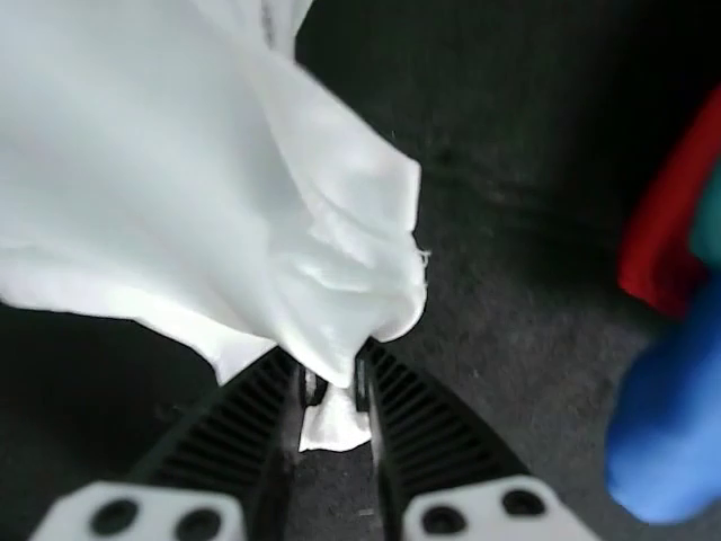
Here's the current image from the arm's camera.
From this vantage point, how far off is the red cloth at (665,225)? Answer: 14.5 cm.
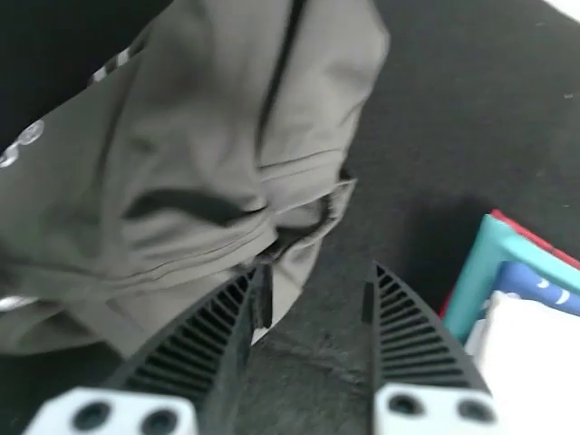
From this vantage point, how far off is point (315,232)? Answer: 27.0 cm.
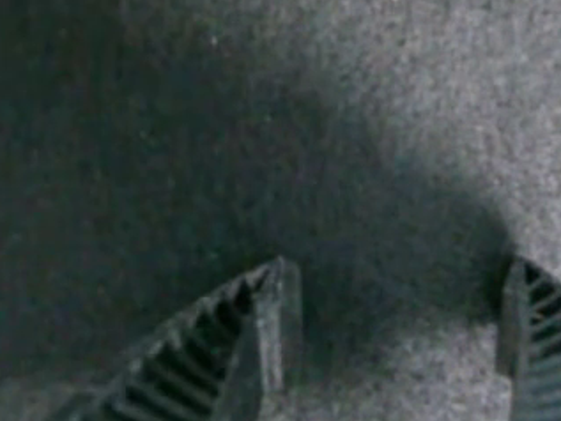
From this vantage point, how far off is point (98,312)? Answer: 13.1 cm.
